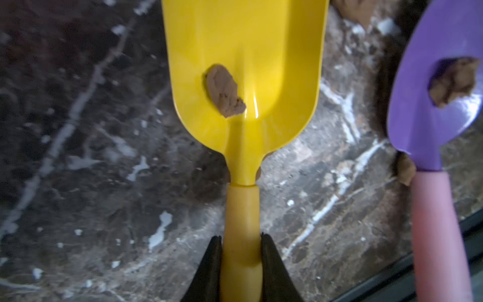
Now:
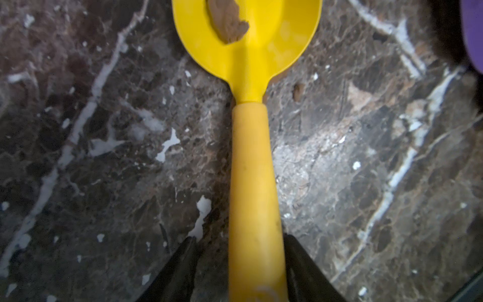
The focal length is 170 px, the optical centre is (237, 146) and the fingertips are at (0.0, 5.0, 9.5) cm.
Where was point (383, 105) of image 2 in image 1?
[320, 160]
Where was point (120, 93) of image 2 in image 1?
[96, 120]
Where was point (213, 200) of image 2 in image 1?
[173, 214]
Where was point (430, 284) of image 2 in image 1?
[327, 286]
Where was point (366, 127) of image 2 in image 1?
[303, 176]
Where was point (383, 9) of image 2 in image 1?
[336, 82]
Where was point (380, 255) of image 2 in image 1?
[296, 265]
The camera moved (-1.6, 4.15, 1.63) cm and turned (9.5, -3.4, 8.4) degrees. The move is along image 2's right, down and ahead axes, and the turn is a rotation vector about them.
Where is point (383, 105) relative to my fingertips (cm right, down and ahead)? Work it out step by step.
Same point in image 1: (320, 160)
Lens distortion: small
With the camera's turn undone = (320, 160) rotated by (-9.5, 3.4, -8.4) degrees = (338, 176)
Parallax in y = 176 − 105 = 71 px
Pixels from centre = 176 − 146 = 30 px
Depth = (focal length × move down − pixels from centre × move ahead) / parallax = (170 × 4.15 − 30 × 1.63) / 71 = (705.5 − 48.9) / 71 = 656.6 / 71 = 9.2 cm
Right of the camera = (x − centre x) × depth / focal length = (383 − 237) × 9.2 / 170 = 7.9 cm
Down from the camera = (y − centre y) × depth / focal length = (105 − 146) × 9.2 / 170 = -2.2 cm
From the fingertips = (right, down, depth) − fingertips = (7.9, -2.2, 9.2) − (0.0, 5.0, 9.5) = (7.9, -7.2, -0.3) cm
Would closing now pinch that exact spot? no
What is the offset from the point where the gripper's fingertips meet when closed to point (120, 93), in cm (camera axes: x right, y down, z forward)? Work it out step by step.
Same point in image 1: (96, 120)
Lens distortion: small
With the camera's turn undone = (96, 120) rotated by (-9.5, 3.4, -8.4) degrees = (112, 168)
Parallax in y = 168 − 93 = 75 px
Pixels from centre = 168 − 146 = 22 px
Depth = (focal length × move down − pixels from centre × move ahead) / parallax = (170 × 4.15 − 22 × 1.63) / 75 = (705.5 − 35.86) / 75 = 669.64 / 75 = 8.9 cm
Right of the camera ≈ -6.2 cm
Down from the camera ≈ -2.6 cm
From the fingertips = (right, down, depth) − fingertips = (-6.2, -2.6, 8.9) − (0.0, 5.0, 9.5) = (-6.2, -7.6, -0.6) cm
Would closing now pinch that exact spot? no
